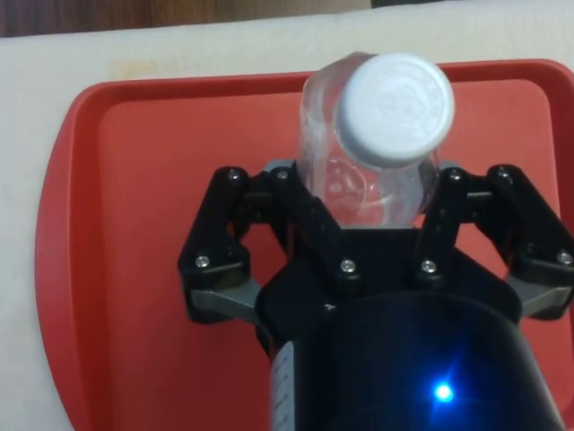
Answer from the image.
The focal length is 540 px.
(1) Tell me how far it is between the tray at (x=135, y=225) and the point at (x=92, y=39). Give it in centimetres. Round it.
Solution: Just about 13 cm.
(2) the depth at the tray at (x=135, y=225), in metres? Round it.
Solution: Its depth is about 0.38 m.
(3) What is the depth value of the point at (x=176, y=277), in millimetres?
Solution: Roughly 378 mm.
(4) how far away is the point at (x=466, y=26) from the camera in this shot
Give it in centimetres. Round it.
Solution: 40 cm or so.
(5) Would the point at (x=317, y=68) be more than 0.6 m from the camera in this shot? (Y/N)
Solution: N
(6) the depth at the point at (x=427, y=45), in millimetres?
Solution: The depth is 396 mm.
